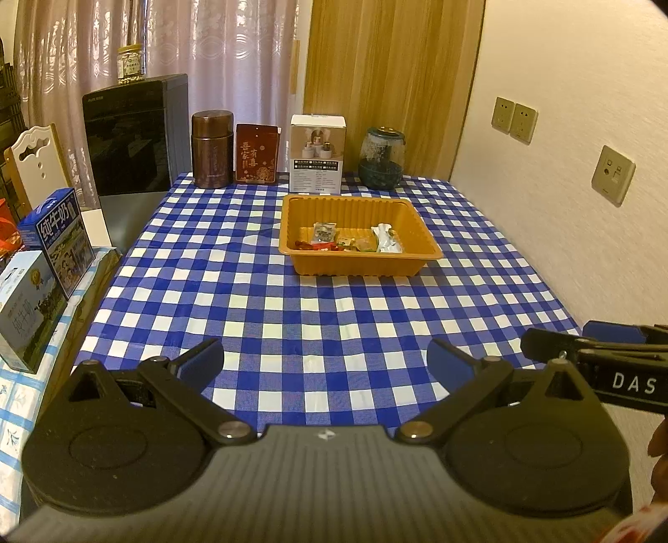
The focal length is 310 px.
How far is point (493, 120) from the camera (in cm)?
72.2
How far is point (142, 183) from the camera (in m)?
0.917
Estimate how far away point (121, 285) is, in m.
0.455
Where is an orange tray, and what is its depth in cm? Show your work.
Location: (359, 261)
Edge pixels: (279, 234), (434, 238)
Size in the image = sqrt((434 - 279)^2 + (238 - 234)^2) = 155 px
Actual size: about 28.0 cm
Depth = focal length * actual size / size in the image = 310 * 28.0 / 155 = 56.0 cm
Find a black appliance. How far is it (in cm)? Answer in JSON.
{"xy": [130, 134], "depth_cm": 80.5}
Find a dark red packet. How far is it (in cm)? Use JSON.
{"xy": [256, 153], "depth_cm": 75.7}
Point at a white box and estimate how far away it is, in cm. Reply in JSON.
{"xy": [318, 156], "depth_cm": 74.4}
